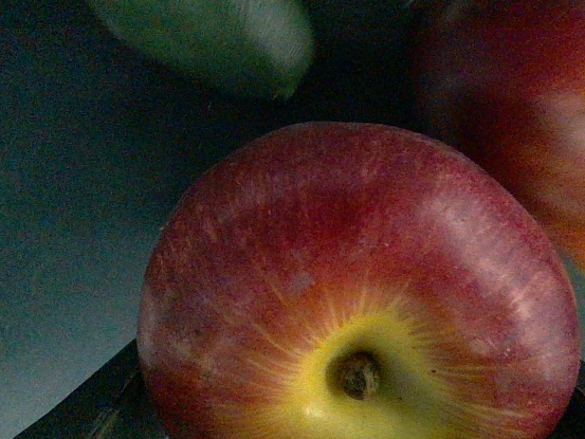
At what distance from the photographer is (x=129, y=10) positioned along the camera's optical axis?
11.8cm

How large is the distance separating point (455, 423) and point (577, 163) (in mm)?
80

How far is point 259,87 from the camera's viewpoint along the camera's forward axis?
0.13 meters

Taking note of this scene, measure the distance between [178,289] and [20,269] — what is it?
117 millimetres

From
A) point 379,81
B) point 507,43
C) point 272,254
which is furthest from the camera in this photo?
point 379,81

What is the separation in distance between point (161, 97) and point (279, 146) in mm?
95

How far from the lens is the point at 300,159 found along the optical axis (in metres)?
0.06

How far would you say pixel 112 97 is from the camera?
5.79 inches

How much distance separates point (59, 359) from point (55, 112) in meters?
0.09

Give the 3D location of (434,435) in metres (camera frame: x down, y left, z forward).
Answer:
(0.034, -0.022, 0.065)

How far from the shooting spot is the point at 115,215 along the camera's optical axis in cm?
14.8

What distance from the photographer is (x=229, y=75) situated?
0.411 feet

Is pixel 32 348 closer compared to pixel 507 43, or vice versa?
pixel 507 43

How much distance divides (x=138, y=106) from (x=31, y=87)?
0.04 metres

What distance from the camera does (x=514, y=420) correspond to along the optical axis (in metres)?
0.06

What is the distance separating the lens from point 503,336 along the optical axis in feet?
0.20

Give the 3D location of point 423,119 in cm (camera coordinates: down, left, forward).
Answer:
(-3.2, -4.2, 13.5)

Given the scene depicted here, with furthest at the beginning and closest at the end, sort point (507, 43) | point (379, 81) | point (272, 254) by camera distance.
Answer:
point (379, 81), point (507, 43), point (272, 254)

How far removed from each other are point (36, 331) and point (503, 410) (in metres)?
0.15

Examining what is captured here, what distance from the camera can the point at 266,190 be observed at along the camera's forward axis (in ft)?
0.20

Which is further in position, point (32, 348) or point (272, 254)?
point (32, 348)

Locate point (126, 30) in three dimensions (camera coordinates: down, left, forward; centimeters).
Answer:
(-5.5, 4.8, 12.4)

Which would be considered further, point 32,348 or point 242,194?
point 32,348
